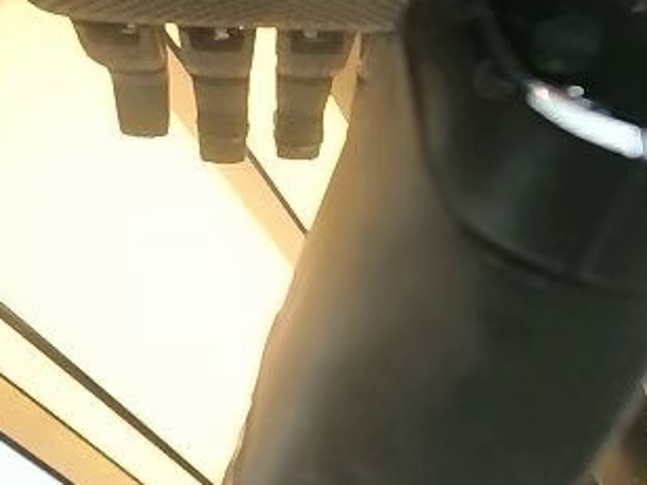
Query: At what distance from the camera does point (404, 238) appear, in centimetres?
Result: 5.3
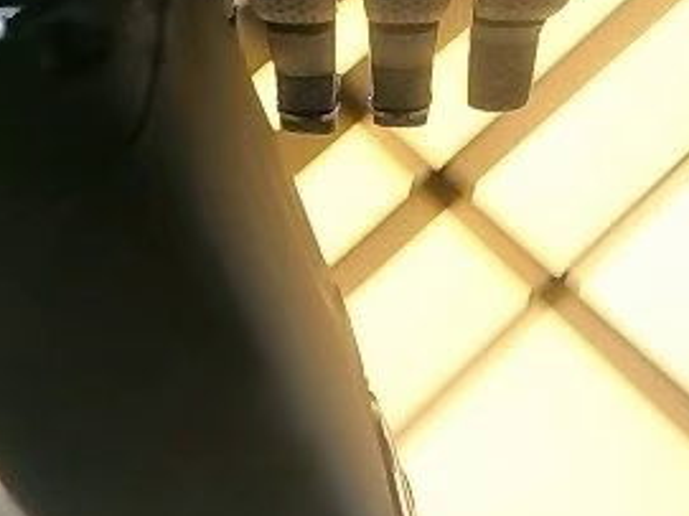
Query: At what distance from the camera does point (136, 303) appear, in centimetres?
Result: 6.5
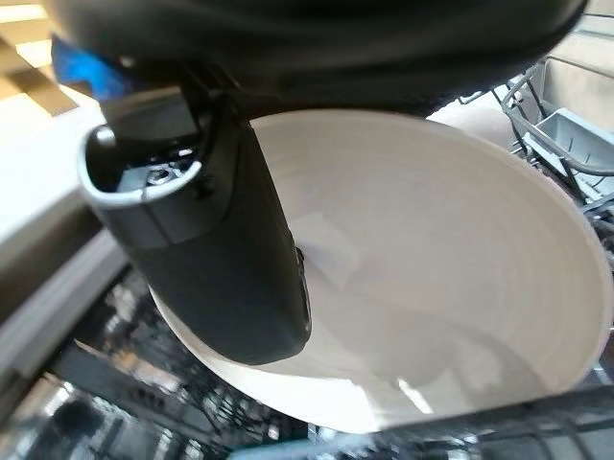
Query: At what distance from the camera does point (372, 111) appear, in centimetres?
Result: 6.2
